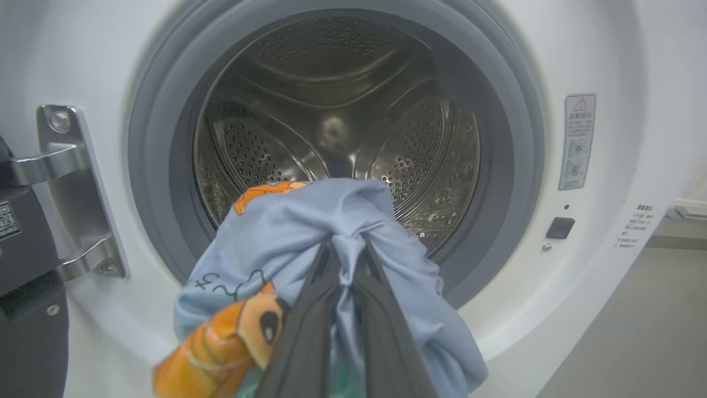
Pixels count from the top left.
From the lens, pixel (152, 340) is about 246 millimeters away.
The estimated distance from pixel (604, 71) to pixel (94, 165) is 363 millimeters.
Pixel (82, 115) has a depth from the camera of 163 millimeters.
The estimated depth of pixel (149, 194) from the camera is 193 millimeters.
Of pixel (581, 317) and pixel (365, 127), the shallower in depth is pixel (581, 317).
In camera coordinates, pixel (94, 165) has a depth of 176 millimeters.
